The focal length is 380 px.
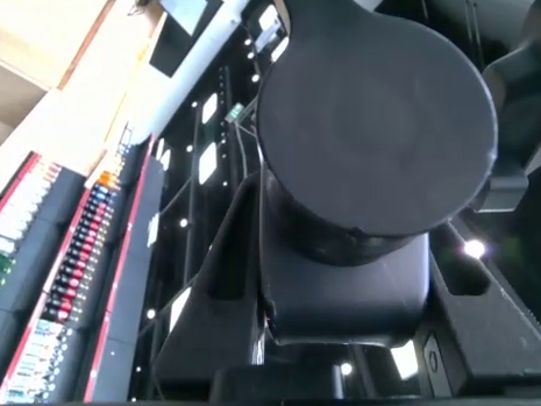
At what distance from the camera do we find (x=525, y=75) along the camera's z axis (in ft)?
0.639

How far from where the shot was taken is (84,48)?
90.4cm

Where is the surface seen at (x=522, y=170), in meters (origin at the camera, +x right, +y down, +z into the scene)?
(0.142, -0.018, 0.204)

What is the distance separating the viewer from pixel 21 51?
90.6cm

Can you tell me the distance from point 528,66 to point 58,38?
1000 mm

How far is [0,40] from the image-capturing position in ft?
2.899

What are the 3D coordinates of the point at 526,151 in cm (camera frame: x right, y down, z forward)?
(14.2, -2.8, 20.1)

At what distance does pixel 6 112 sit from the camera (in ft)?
3.132

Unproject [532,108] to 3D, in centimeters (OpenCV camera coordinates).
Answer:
(14.0, -5.1, 19.4)

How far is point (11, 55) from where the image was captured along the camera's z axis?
0.905 m

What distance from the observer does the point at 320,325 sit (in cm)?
8.0

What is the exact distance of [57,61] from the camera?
3.059ft

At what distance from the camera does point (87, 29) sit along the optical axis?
904mm
